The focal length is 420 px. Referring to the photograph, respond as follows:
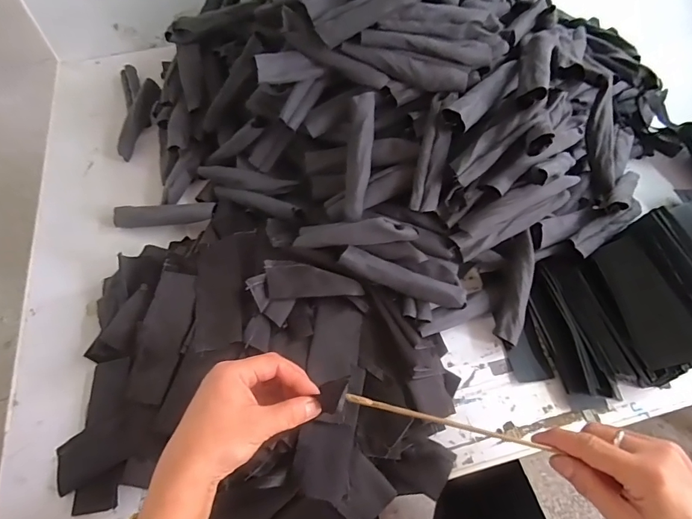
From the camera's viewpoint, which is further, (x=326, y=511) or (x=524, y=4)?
(x=524, y=4)

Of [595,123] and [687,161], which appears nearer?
[595,123]

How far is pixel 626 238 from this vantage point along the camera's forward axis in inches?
19.37

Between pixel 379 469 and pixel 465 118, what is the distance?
388 millimetres

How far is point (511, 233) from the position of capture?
0.515 m

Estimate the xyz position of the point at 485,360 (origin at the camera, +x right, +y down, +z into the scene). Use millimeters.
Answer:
(166, 120, 504)

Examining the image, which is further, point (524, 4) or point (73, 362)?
point (524, 4)

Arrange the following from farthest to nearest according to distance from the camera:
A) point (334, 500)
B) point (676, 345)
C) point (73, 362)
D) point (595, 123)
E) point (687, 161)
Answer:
point (687, 161) > point (595, 123) > point (73, 362) > point (676, 345) > point (334, 500)

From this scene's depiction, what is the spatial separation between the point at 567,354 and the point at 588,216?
0.580 ft

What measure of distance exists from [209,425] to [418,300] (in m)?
0.279

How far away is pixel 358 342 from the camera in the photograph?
48.0 cm

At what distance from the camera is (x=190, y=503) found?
28.9cm

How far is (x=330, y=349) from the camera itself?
1.548ft

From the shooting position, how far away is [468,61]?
48.7 cm

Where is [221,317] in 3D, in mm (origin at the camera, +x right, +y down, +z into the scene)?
(-140, 66, 476)

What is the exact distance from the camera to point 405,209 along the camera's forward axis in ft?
1.748

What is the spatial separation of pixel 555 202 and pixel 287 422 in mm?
400

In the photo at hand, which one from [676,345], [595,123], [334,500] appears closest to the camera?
[334,500]

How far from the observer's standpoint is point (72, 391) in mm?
484

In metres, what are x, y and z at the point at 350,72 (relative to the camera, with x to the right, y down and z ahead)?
(0.005, -0.221, 0.508)

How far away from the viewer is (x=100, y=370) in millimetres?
487

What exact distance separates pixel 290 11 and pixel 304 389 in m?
0.425

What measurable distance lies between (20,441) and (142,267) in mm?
225
